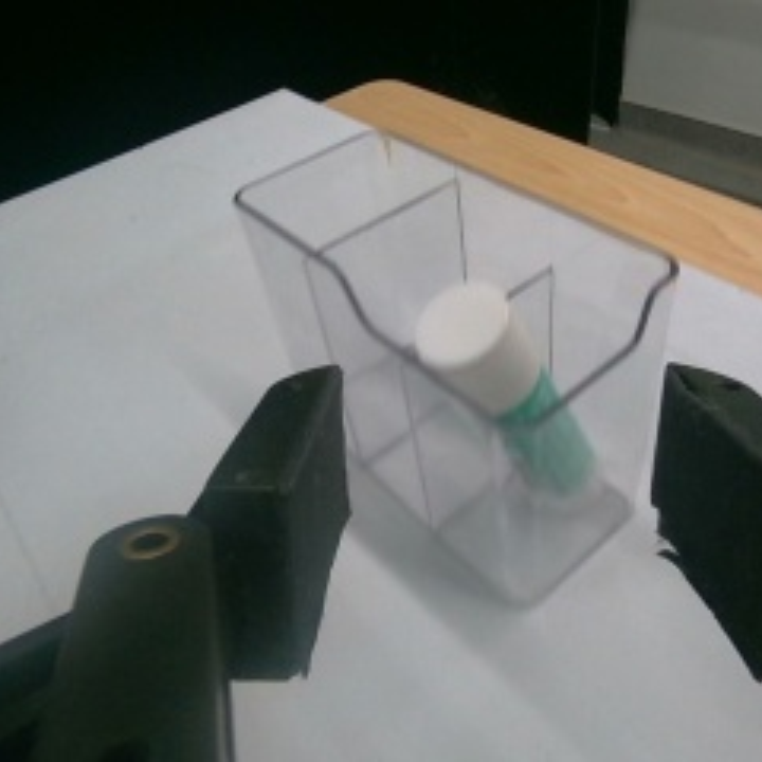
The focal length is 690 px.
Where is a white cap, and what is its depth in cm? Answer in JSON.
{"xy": [471, 338], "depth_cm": 17.5}
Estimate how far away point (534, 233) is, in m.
0.206
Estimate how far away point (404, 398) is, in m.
0.190
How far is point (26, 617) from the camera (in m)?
0.232
